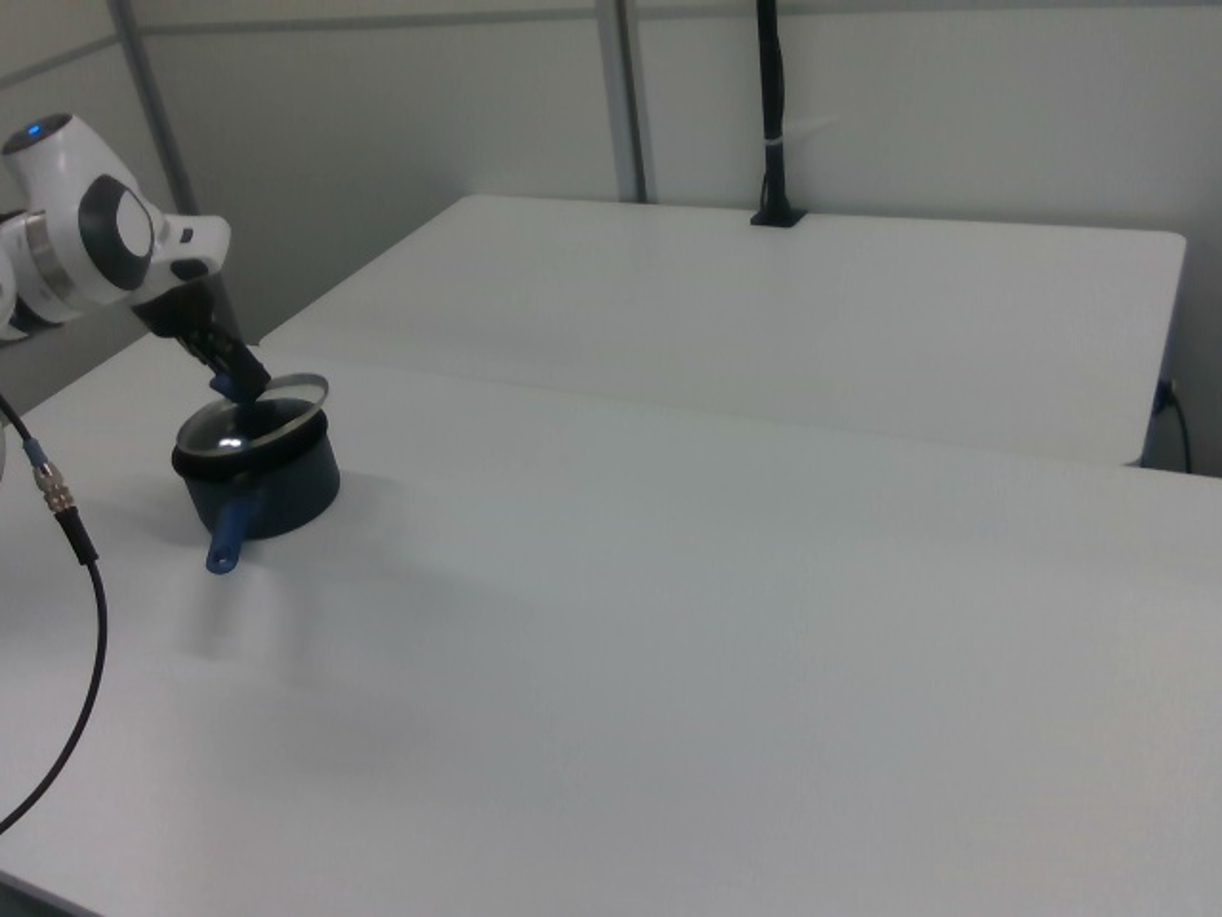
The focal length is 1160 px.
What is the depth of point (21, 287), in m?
0.806
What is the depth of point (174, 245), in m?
1.106
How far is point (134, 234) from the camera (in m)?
1.012
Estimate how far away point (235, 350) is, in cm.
117.6
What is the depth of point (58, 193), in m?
0.985
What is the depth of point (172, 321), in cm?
115.2
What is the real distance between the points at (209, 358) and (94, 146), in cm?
24.9
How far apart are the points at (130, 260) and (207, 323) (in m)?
0.177
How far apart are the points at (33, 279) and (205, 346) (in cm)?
22.8
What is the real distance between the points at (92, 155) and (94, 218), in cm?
8.2
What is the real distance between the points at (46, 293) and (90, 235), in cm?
6.4
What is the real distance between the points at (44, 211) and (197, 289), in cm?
19.2
